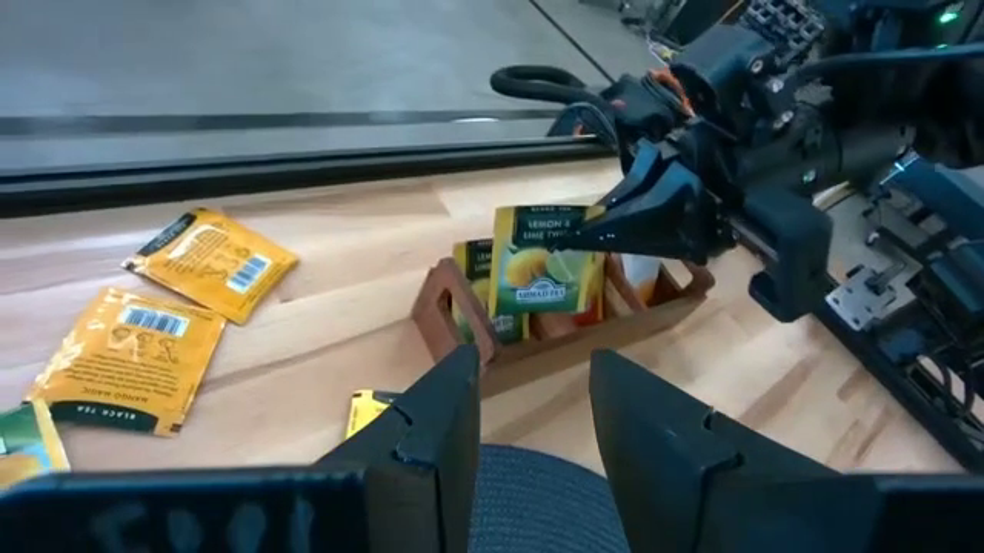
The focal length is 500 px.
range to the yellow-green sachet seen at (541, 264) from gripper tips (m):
0.202
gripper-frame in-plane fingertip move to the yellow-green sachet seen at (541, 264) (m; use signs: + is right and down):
(0.017, 0.041)
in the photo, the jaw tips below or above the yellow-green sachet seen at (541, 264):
below
